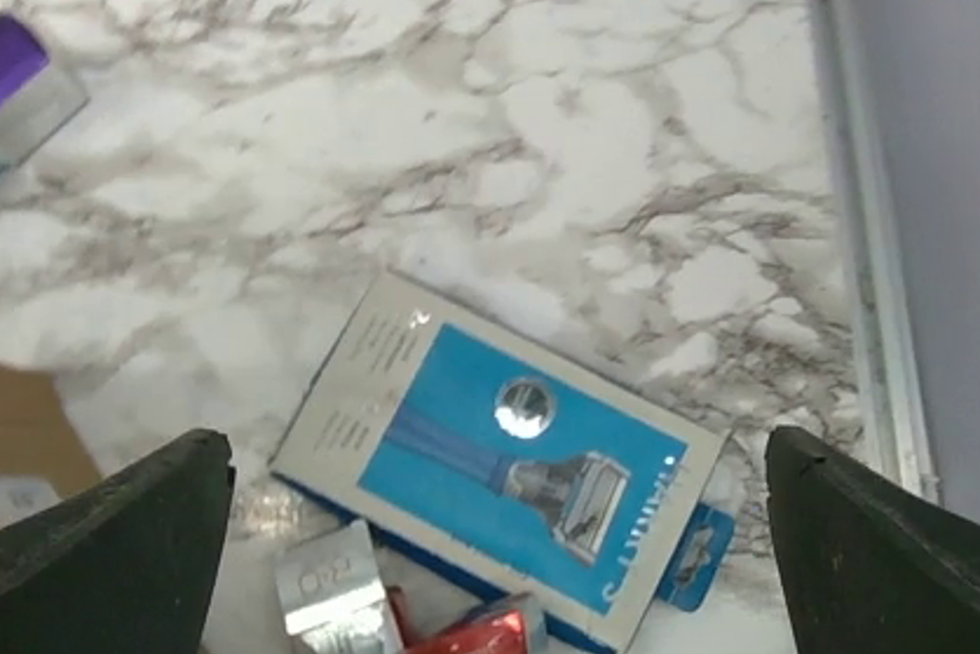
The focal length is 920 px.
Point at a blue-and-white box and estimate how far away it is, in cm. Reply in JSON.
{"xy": [514, 469], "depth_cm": 44.0}
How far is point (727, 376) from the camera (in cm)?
48.1
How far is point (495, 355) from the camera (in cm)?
44.9
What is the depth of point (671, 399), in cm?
47.7
